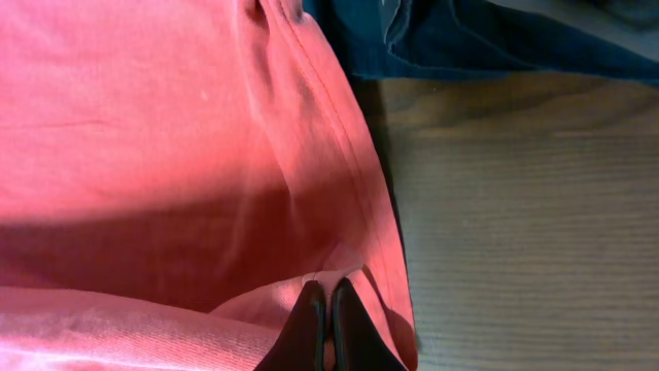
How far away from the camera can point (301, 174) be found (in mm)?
190

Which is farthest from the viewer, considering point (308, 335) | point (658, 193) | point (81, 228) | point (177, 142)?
point (81, 228)

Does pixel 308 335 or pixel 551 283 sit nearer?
pixel 308 335

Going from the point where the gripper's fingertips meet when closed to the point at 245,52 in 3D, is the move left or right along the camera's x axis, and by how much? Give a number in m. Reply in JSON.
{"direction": "left", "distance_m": 0.041}

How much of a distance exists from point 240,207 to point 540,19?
18.4 centimetres

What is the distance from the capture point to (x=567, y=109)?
0.589 feet

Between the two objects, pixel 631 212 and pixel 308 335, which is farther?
pixel 631 212

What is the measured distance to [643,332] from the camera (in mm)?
183

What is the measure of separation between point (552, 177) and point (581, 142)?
23 mm

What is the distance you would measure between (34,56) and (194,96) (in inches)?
5.16

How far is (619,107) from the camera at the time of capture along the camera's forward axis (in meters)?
0.175

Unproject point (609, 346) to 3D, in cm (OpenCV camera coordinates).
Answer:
(15.9, 9.2, 18.7)

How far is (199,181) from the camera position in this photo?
226mm

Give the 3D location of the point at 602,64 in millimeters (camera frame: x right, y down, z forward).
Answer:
(113, -49, 135)

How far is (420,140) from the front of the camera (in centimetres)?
19.6

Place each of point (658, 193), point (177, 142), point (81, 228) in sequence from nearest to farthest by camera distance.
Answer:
point (658, 193) < point (177, 142) < point (81, 228)

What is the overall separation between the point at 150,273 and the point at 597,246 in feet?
0.932

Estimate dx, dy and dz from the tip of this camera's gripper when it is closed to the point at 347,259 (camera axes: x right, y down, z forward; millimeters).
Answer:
(13, 10, 106)

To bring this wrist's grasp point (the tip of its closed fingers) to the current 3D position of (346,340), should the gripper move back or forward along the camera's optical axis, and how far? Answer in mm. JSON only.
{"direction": "back", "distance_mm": 32}

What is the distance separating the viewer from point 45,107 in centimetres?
24.4

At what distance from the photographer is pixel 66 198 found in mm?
248

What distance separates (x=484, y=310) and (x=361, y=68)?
0.157 m

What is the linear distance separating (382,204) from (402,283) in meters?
0.051

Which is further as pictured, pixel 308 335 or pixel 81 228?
pixel 81 228

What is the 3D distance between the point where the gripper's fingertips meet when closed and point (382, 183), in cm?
10.1

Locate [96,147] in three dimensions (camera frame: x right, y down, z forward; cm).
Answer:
(-16.6, -2.6, 23.9)

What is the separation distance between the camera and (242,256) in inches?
8.81
